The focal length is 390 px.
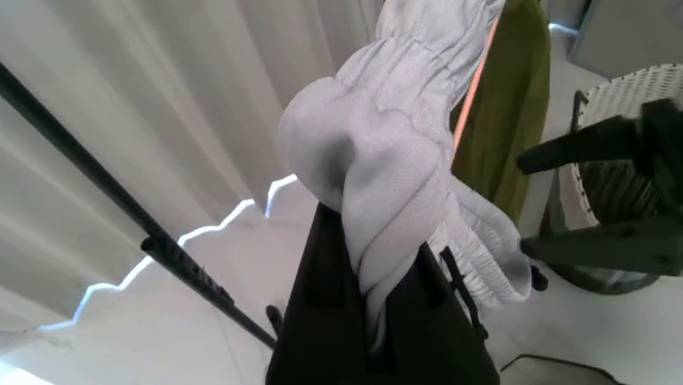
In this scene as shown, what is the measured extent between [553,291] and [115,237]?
139.9cm

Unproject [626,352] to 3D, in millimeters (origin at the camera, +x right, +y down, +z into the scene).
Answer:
(741, 416, 1029)

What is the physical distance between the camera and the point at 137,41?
0.947 m

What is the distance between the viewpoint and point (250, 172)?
1407 millimetres

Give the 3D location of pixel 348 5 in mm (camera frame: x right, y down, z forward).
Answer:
(18, -559, 1163)

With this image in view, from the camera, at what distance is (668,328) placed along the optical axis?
1044mm

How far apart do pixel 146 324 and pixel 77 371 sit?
26.4cm

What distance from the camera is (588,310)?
3.603 feet

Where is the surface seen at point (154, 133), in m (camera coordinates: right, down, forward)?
(-0.565, -0.178, 1.141)

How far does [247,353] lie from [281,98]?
825 mm

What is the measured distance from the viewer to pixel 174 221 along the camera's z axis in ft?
4.664

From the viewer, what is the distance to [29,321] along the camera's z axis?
130.2 cm

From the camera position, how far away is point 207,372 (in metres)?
1.178

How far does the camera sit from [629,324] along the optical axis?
106.3 cm

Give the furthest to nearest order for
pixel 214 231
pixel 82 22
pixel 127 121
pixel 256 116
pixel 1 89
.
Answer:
pixel 214 231 > pixel 256 116 > pixel 127 121 > pixel 82 22 > pixel 1 89

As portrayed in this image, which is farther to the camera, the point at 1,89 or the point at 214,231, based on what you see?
the point at 214,231

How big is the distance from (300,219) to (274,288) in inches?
11.10

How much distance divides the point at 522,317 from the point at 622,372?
25.1 cm

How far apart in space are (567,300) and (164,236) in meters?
1.093

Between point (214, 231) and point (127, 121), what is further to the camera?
point (214, 231)

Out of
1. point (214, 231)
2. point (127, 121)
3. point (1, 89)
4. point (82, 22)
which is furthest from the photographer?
point (214, 231)

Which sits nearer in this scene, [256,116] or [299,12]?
[299,12]

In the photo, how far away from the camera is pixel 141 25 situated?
92.4cm
